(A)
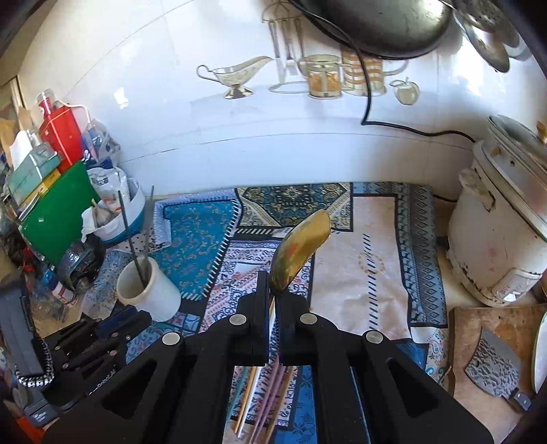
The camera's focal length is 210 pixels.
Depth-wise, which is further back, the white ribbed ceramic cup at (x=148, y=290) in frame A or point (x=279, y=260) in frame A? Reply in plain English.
Between the white ribbed ceramic cup at (x=148, y=290) in frame A and point (x=279, y=260) in frame A, the object deeper in the scene is the white ribbed ceramic cup at (x=148, y=290) in frame A.
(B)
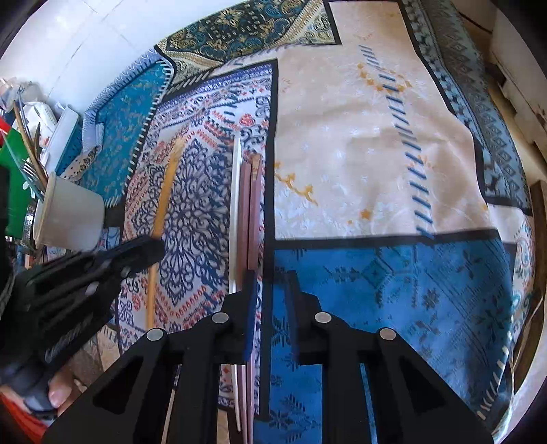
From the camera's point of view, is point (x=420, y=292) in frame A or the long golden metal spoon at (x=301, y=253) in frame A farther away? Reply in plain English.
In terms of distance to the camera, between the long golden metal spoon at (x=301, y=253) in frame A and point (x=420, y=292) in frame A the larger belongs to point (x=420, y=292) in frame A.
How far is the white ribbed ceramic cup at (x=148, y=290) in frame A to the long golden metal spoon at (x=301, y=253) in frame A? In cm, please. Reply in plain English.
Taking depth into account, the white ribbed ceramic cup at (x=148, y=290) in frame A and the long golden metal spoon at (x=301, y=253) in frame A are 26.6 cm apart.
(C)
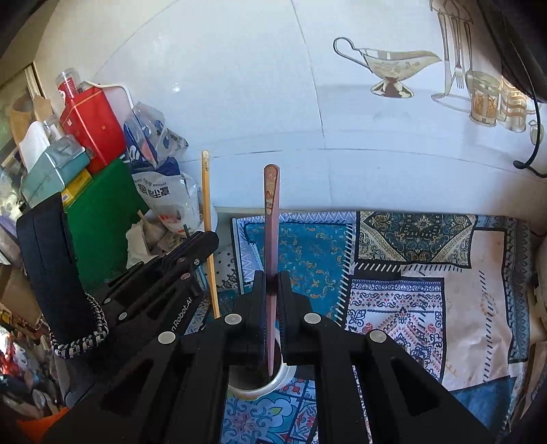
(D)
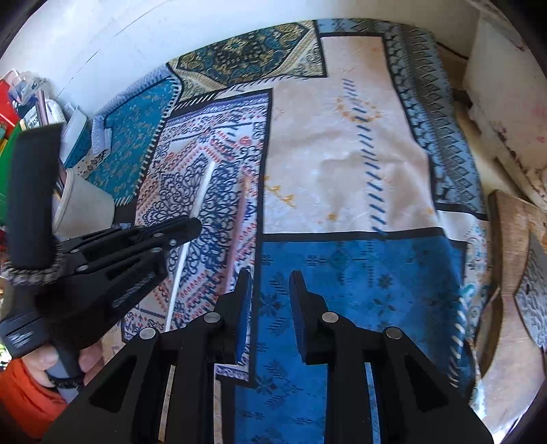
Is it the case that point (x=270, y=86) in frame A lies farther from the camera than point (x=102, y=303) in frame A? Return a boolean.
False
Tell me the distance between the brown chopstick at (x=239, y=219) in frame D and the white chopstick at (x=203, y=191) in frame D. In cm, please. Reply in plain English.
The distance separating the brown chopstick at (x=239, y=219) in frame D and the white chopstick at (x=203, y=191) in frame D is roughly 5.7 cm.
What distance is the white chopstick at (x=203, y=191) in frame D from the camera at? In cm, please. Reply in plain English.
Along the camera's viewing axis, the white chopstick at (x=203, y=191) in frame D is 21.5 cm out.
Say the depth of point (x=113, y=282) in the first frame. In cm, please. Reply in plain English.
Relative to the camera, point (x=113, y=282) in the first frame sits at a depth of 40.9 cm.
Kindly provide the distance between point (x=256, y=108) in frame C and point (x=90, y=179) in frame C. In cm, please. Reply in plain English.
The 3D distance between point (x=256, y=108) in frame C and point (x=90, y=179) in frame C comes to 42.0 cm.
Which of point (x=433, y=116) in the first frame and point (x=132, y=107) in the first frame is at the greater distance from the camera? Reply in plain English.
Ranking point (x=433, y=116) in the first frame and point (x=132, y=107) in the first frame by depth, the farther comes out as point (x=132, y=107) in the first frame.
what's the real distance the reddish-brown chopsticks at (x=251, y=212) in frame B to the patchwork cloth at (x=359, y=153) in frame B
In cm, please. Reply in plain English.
The segment joining the reddish-brown chopsticks at (x=251, y=212) in frame B and the patchwork cloth at (x=359, y=153) in frame B has a length of 8.5 cm.
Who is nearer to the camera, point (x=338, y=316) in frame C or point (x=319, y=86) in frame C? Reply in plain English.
When point (x=338, y=316) in frame C and point (x=319, y=86) in frame C are compared by distance to the camera, the closer is point (x=319, y=86) in frame C.
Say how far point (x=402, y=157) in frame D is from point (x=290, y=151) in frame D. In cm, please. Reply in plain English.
Measured in 3D, the distance from point (x=402, y=157) in frame D to point (x=290, y=151) in frame D is 11.4 cm.
